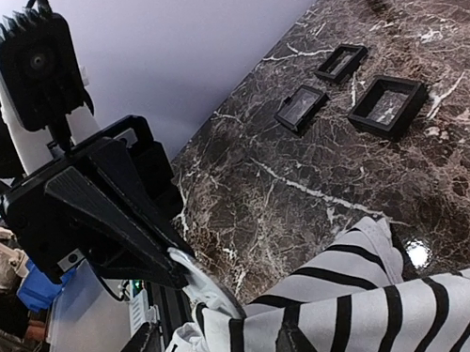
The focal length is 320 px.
> The fabric near [446, 335] doesn't move. Which direction in the frame, up or down, does the small black box near [389, 105] have to travel to reach it?
Down
> Centring the fabric near [446, 335] horizontally in the frame: does it need to travel right or left?
Left
> So, is the small black box near [389, 105] currently right of my fingers?
Yes
